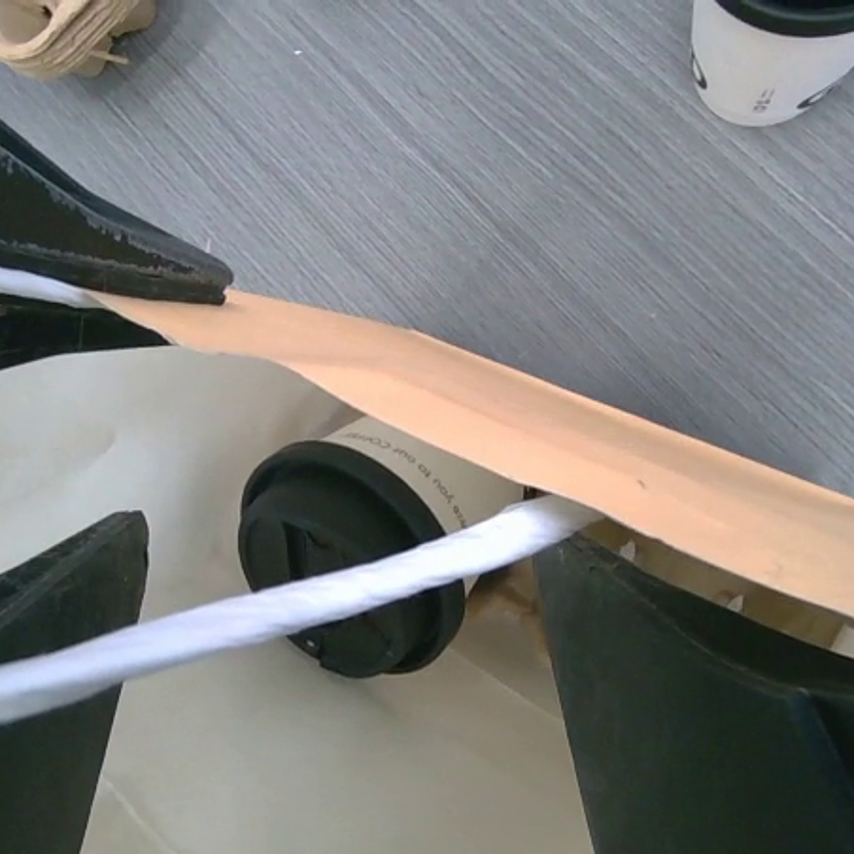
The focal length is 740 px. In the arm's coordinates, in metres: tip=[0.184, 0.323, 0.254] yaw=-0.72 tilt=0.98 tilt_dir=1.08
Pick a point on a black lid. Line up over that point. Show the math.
Black lid: at (324, 509)
Where the gripper would land: (425, 530)
Gap right in the picture ≈ -0.032 m
Gap up in the picture ≈ 0.006 m
Picture right, in the arm's axes = (cos(yaw), sin(yaw)) = (cos(-0.72), sin(-0.72)) = (0.752, -0.659)
Picture up, in the arm's axes = (-sin(yaw), cos(yaw)) = (0.659, 0.752)
Move = gap right × picture right + gap up × picture up = -0.032 × (0.752, -0.659) + 0.006 × (0.659, 0.752) = (-0.020, 0.026) m
Goal = tip + move = (0.184, 0.323) + (-0.020, 0.026) = (0.164, 0.349) m
Distance to move = √((-0.020)² + 0.026²) = 0.033 m
Already lined up (within 0.02 m)? 0.033 ≥ 0.02, so no
